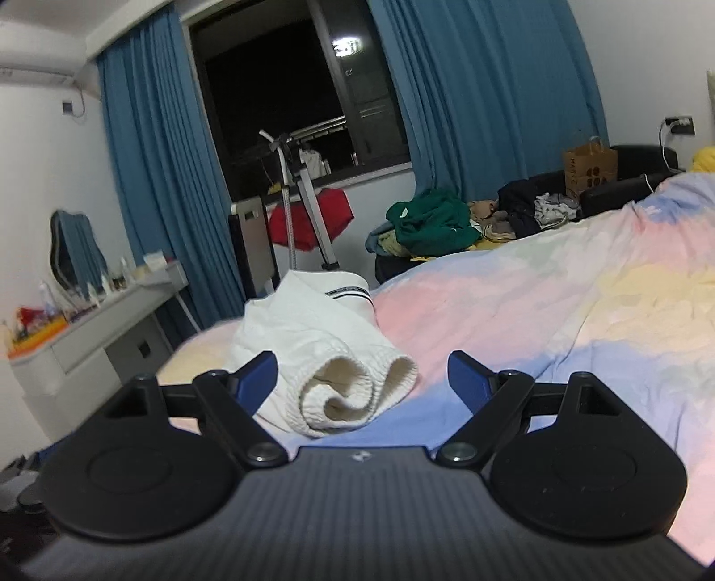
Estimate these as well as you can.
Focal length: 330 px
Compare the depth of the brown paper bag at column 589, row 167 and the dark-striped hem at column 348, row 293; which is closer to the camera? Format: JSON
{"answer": "dark-striped hem"}
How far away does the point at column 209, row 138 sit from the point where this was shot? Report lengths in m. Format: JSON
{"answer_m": 1.79}
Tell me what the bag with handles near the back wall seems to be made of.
It seems to be made of brown paper.
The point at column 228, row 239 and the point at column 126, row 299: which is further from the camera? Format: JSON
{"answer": "point at column 228, row 239"}
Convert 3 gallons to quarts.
3 gallons is 12 quarts.
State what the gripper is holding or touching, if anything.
The gripper's jaws are open and don't appear to be holding anything.
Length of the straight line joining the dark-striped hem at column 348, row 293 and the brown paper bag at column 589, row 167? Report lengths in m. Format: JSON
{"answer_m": 1.64}
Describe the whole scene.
This looks like a bedroom with a large bed covered in pastel tie-dye-style bedding, with a white garment lying on it. Behind it are tall blue curtains beside a dark window, a tripod-like stand and a pile of clothes. A white dressing table with a mirror stands on the left.
